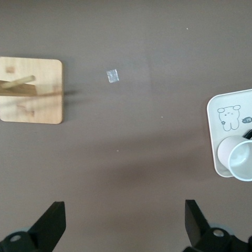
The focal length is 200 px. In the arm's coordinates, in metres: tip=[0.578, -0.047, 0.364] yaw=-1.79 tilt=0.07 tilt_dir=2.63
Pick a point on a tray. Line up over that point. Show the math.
Tray: pixel (217, 113)
Where the gripper would land: (138, 130)
Offset right in the image ≈ 0.205 m
Offset up in the image ≈ 0.040 m
Image right, in the arm's axes = (cos(yaw), sin(yaw)) = (cos(-1.79), sin(-1.79)) = (-0.217, -0.976)
Image up, in the arm's axes = (-sin(yaw), cos(yaw)) = (0.976, -0.217)
Move = offset right × image right + offset up × image up = 0.205 × (-0.217, -0.976) + 0.040 × (0.976, -0.217) = (-0.005, -0.209) m
Goal = tip + move = (0.578, -0.047) + (-0.005, -0.209) = (0.573, -0.256) m
Distance to move = √((-0.005)² + (-0.209)²) = 0.209 m
Lined up already (within 0.02 m)? 0.209 ≥ 0.02, so no
